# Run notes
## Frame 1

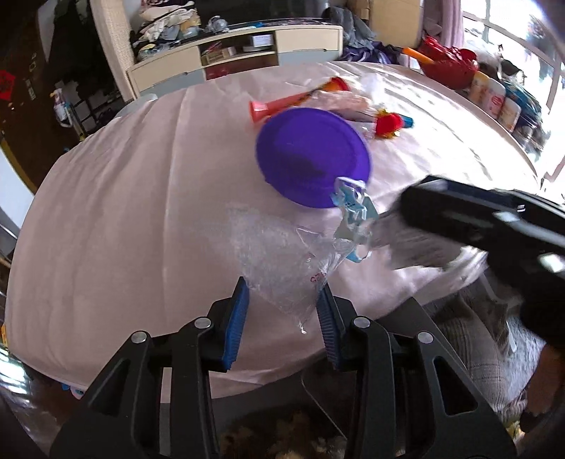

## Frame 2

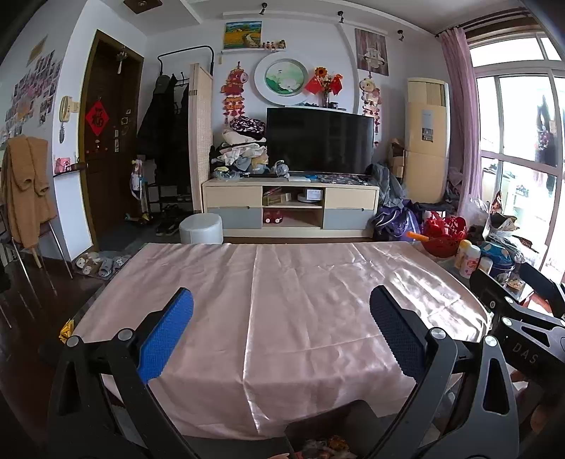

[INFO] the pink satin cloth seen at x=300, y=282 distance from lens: 22 inches
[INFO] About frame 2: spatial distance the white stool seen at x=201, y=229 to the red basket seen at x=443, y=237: 51 inches
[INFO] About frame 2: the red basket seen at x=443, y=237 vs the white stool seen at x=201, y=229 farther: the white stool
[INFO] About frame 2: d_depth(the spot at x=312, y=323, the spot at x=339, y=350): 3 inches
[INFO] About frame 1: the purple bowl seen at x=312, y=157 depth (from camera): 5 inches
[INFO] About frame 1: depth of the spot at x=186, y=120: 10 inches
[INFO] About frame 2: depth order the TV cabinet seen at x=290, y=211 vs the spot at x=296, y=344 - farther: the TV cabinet seen at x=290, y=211
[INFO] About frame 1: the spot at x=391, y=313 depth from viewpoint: 5 inches
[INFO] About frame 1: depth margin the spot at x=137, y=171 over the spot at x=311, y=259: 4 inches
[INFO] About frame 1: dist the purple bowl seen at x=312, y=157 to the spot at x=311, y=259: 3 inches
